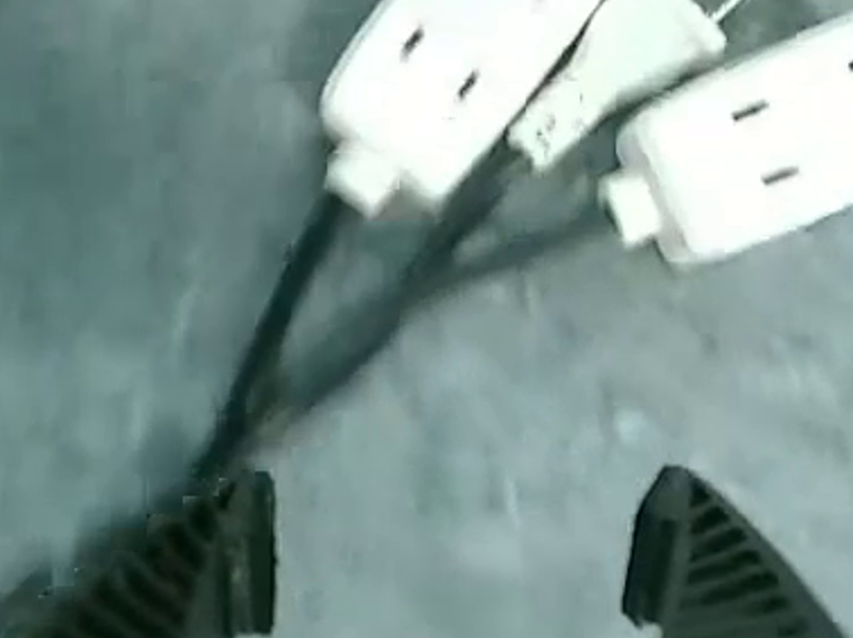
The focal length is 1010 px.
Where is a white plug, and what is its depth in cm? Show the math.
Pixel: (820, 122)
Endpoints: (734, 65), (805, 224)
Size in the image = √((805 - 734)² + (224 - 65)²) = 174 px
True size ≈ 3.2 cm
Depth = focal length · true size / size in the image = 1010 · 3.2 / 174 = 18.6 cm
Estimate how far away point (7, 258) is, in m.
0.19
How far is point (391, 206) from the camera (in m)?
0.19
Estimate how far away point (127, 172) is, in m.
0.19
